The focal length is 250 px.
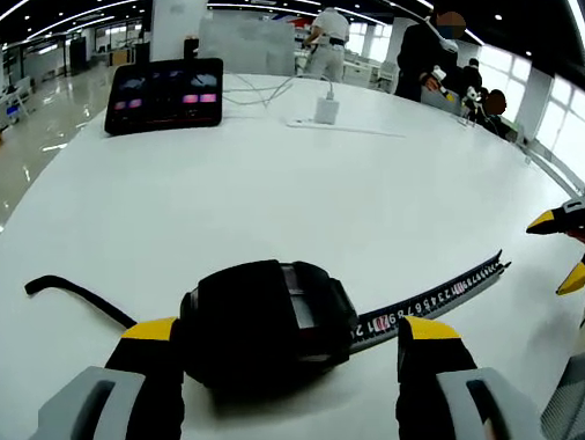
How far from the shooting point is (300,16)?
4.703 meters

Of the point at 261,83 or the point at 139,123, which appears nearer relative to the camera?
the point at 139,123

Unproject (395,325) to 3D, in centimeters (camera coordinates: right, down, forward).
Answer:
(7.8, 8.2, 16.2)

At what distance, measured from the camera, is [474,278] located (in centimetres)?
20.0

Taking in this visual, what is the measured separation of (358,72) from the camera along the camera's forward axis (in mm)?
2891

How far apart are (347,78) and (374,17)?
3986mm

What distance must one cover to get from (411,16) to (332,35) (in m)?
3.736

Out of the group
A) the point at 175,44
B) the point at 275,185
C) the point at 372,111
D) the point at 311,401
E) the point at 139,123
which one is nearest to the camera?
the point at 311,401

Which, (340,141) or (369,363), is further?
(340,141)

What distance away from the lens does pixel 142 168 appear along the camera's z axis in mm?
278

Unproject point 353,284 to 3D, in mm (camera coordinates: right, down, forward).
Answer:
(51, 55, 200)

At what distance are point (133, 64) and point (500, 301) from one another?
27.73 inches

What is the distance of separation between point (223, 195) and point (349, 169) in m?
0.190

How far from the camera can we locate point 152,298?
0.520 feet

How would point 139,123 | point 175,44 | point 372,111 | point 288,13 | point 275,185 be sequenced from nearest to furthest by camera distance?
point 275,185, point 139,123, point 372,111, point 175,44, point 288,13

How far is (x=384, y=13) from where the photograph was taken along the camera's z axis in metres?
4.270

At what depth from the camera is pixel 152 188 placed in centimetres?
25.2

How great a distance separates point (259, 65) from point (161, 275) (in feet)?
3.432

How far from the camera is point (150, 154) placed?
1.011 ft

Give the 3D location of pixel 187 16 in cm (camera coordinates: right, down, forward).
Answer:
(-186.9, -348.2, 284.4)

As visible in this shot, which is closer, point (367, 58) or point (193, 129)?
point (193, 129)

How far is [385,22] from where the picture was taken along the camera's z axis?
14.753 feet

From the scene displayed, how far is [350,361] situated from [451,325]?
0.346 feet
